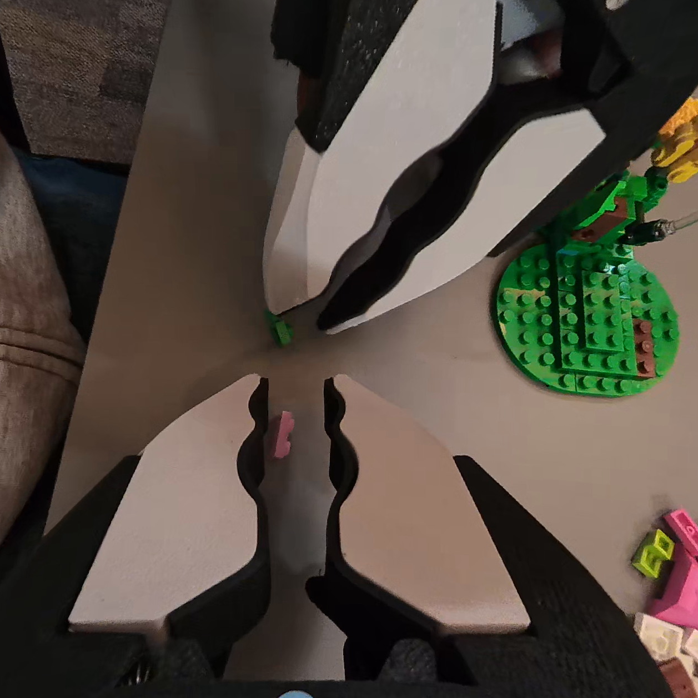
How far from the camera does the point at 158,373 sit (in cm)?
15.1

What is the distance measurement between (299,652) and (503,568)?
0.099 metres

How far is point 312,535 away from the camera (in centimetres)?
14.6

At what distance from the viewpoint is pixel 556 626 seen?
0.203 ft

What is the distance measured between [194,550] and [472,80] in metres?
0.110

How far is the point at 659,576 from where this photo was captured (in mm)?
173

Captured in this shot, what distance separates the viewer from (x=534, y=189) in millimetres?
135

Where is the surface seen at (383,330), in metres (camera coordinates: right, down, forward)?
(0.012, -0.005, 0.177)

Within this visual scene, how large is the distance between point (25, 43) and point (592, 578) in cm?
134.0

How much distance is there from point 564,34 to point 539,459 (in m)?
0.129

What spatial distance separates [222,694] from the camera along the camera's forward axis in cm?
4.5

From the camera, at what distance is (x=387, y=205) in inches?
7.13

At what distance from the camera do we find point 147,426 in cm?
14.4

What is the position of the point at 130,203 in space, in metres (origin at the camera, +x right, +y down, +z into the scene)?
(-0.083, -0.053, 0.168)

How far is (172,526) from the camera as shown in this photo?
0.235ft

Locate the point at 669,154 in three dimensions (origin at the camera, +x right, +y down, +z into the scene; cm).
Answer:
(11.1, -6.6, 18.4)
